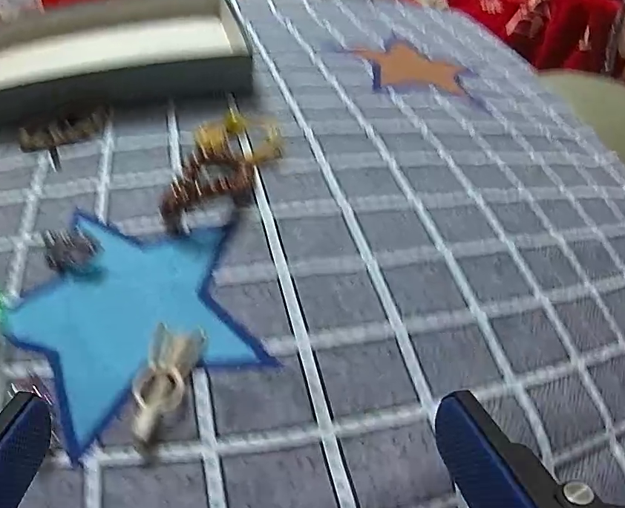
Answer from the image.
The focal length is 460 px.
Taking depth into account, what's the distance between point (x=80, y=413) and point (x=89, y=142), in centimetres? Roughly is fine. Just about 19 centimetres.
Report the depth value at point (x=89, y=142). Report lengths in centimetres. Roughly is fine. Around 27 centimetres.
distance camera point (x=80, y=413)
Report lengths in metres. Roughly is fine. Maybe 0.15 metres.
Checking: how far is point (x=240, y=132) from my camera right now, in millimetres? Point (x=240, y=132) sits about 283 millimetres away.
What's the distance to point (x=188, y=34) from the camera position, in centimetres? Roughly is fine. It's about 41 centimetres away.
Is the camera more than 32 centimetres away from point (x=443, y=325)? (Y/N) N.
